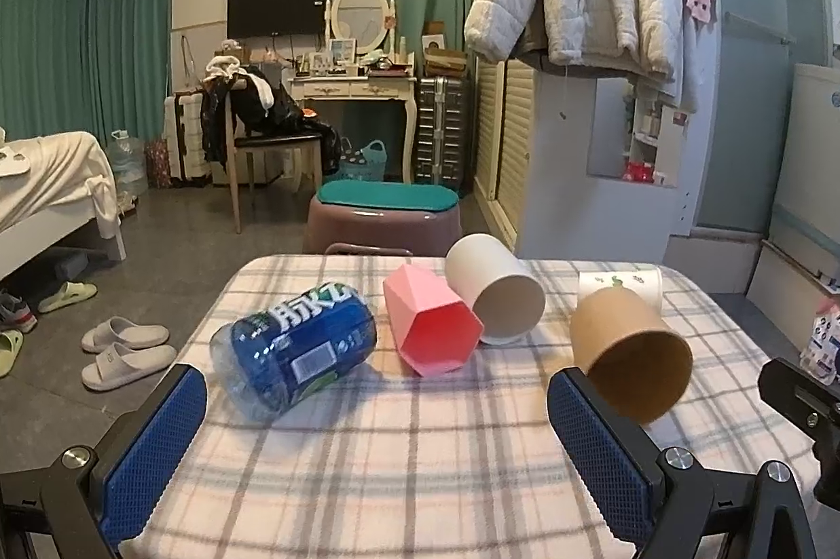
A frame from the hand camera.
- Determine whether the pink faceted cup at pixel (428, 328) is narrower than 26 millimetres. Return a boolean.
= False
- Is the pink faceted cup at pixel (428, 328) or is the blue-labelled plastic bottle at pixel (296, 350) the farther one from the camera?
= pink faceted cup
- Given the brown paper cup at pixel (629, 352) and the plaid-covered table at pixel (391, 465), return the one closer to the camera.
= plaid-covered table
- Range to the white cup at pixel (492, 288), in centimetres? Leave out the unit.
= 33
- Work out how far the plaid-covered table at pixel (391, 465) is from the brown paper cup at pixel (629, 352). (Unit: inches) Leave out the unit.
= 8
